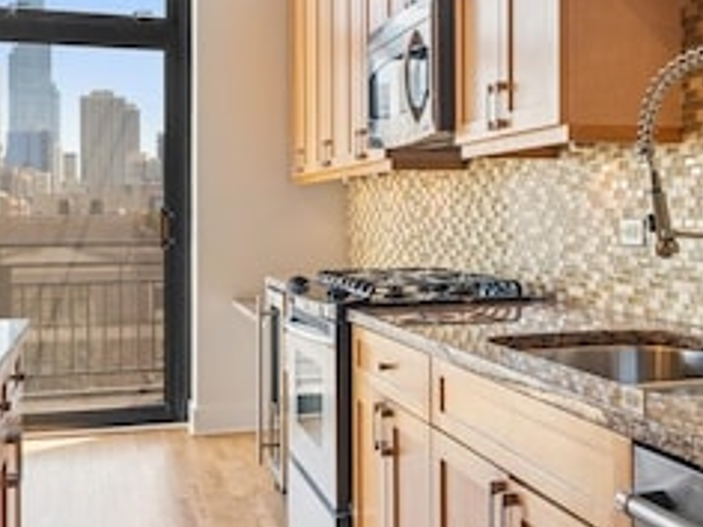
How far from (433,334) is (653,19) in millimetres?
911

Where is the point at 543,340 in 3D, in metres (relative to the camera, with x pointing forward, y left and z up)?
(2.11, -0.43, -0.17)

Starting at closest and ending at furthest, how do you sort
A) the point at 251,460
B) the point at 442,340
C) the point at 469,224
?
the point at 442,340 → the point at 469,224 → the point at 251,460

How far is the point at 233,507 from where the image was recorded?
399 cm

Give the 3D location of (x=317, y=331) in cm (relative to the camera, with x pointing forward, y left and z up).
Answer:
(303, 10, -21)

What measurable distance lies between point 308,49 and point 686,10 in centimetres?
289

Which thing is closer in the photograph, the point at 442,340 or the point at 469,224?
the point at 442,340

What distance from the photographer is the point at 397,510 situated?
2421mm

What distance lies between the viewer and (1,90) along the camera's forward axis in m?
5.23

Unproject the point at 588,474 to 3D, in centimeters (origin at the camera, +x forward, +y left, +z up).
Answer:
(145, -36, -32)

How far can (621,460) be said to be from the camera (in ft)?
4.44

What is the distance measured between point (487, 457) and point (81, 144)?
4029 mm

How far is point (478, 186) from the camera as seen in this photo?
11.6 feet

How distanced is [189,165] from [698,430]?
450 centimetres

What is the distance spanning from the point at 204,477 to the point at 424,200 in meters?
1.61

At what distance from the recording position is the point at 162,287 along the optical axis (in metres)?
5.49

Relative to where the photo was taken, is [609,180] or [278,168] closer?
[609,180]

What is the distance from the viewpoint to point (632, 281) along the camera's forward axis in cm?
246

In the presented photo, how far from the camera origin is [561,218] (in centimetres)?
287

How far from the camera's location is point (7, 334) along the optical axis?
230 centimetres

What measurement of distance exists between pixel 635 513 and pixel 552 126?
3.63 ft

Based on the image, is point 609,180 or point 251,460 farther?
point 251,460

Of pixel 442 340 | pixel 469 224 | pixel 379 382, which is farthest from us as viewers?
pixel 469 224
